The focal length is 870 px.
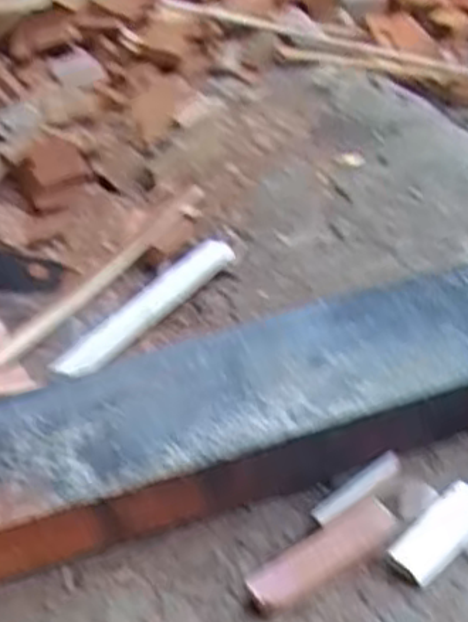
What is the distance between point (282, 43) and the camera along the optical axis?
1.174 m

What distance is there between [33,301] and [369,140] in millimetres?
406

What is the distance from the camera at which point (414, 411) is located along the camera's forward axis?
611 millimetres

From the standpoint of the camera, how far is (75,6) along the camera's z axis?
1119 mm

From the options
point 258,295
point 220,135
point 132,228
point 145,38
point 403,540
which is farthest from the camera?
point 145,38

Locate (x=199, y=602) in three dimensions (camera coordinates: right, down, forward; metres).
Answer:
(-0.024, 0.198, 0.573)

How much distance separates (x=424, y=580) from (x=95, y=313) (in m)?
0.411

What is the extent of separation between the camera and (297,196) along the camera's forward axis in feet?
3.020

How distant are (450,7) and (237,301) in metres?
0.858

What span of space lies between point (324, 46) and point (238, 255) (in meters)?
0.451

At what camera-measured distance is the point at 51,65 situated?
1073mm

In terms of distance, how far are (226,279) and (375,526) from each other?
1.056 feet

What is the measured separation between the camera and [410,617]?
54.4 cm

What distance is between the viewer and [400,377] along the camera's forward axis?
2.025 ft

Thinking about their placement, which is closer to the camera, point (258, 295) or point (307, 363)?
point (307, 363)

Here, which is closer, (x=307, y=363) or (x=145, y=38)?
(x=307, y=363)

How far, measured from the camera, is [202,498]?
608 millimetres

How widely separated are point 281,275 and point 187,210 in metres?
0.137

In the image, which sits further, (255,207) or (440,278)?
(255,207)

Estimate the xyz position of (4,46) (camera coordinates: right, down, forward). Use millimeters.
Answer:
(-280, -321, 1121)

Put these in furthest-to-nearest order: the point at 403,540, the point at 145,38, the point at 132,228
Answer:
1. the point at 145,38
2. the point at 132,228
3. the point at 403,540

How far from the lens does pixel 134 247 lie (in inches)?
34.34

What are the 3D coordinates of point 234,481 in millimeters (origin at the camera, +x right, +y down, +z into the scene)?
(1, 120, 604)
